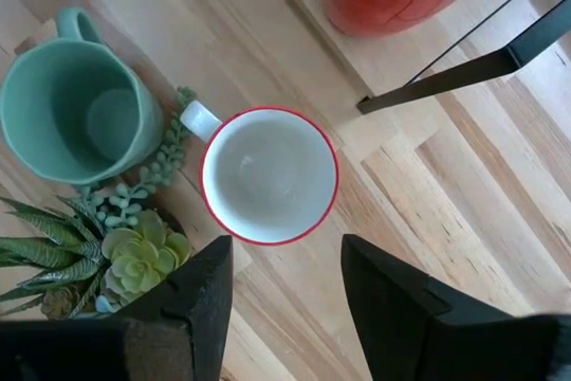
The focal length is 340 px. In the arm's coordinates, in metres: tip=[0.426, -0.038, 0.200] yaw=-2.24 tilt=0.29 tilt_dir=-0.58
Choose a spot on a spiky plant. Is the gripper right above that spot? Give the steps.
Spiky plant: pixel (62, 253)
Spot straight below the gripper: (275, 196)
Gap right in the picture ~ -0.138 m
Gap up in the picture ~ -0.030 m
Picture right, in the arm's axes = (cos(yaw), sin(yaw)) = (cos(-2.24), sin(-2.24)) = (-0.620, -0.784)
Picture up, in the arm's axes = (-sin(yaw), cos(yaw)) = (0.784, -0.620)
Move = gap right * picture right + gap up * picture up = -0.138 * (-0.620, -0.784) + (-0.030) * (0.784, -0.620) = (0.062, 0.127) m
Goal = tip + move = (0.426, -0.038) + (0.062, 0.127) = (0.488, 0.089) m
Length of the move = sqrt(0.062**2 + 0.127**2) = 0.141 m
Lined up (within 0.02 m)? 0.141 >= 0.02, so no
